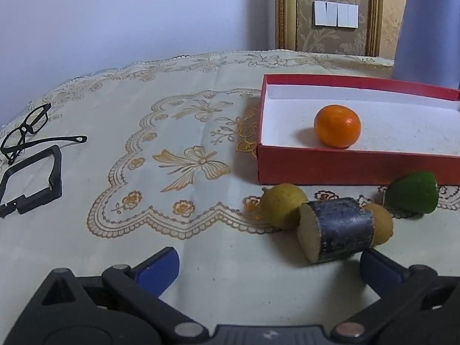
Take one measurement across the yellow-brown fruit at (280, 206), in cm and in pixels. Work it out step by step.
Physical span ~ 2.8 cm
Edge pixels: (273, 226), (290, 183)
Span in the image = sqrt((290 - 273)**2 + (226 - 183)**2) = 46 px
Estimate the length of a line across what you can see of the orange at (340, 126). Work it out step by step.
Physical span ~ 4.4 cm
Edge pixels: (313, 123), (361, 129)
Span in the image = sqrt((361 - 313)**2 + (129 - 123)**2) = 48 px
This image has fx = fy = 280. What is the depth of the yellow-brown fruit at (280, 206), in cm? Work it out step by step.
Distance = focal length * physical span / span in the image = 280 * 2.8 / 46 = 17.0 cm
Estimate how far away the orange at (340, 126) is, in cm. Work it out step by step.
Distance = focal length * physical span / span in the image = 280 * 4.4 / 48 = 25.7 cm
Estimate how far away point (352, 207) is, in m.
0.144
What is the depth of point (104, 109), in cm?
35.8
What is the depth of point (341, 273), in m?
0.146
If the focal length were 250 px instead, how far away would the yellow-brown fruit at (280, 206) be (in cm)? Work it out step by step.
Distance = focal length * physical span / span in the image = 250 * 2.8 / 46 = 15.2 cm
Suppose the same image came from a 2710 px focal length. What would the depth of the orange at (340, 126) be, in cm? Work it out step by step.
Distance = focal length * physical span / span in the image = 2710 * 4.4 / 48 = 248.4 cm
